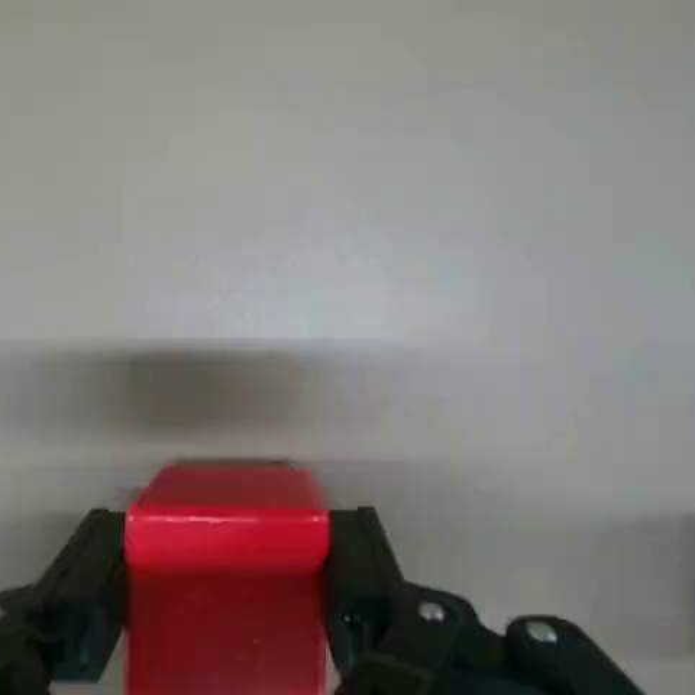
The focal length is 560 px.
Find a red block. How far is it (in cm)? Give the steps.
Pixel: (228, 542)
Edges: (129, 579), (319, 579)
Size in the image = 319 - 129 = 190 px
Physical size ≈ 4.2 cm
Depth = focal length × physical size / size in the image = 560 × 4.2 / 190 = 12.4 cm
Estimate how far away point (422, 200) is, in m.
0.202
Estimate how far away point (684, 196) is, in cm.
20.5
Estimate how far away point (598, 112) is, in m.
0.204
